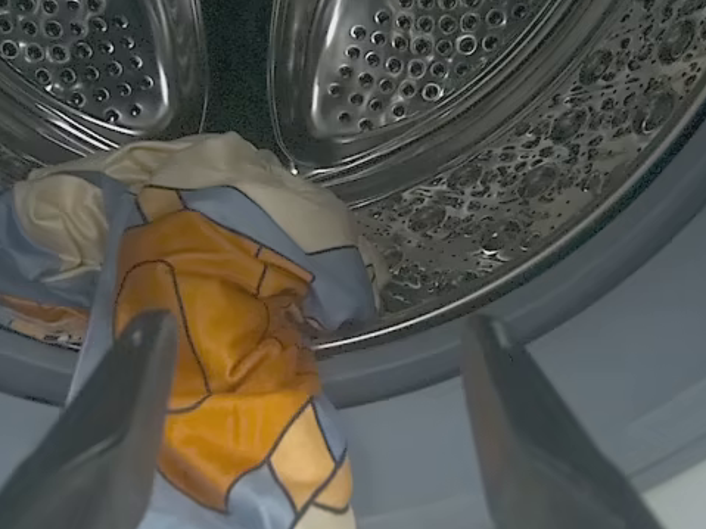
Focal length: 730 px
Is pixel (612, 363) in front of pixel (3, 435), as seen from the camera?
Yes

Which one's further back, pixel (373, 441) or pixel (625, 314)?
Pixel (373, 441)

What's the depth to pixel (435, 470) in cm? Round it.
21 cm

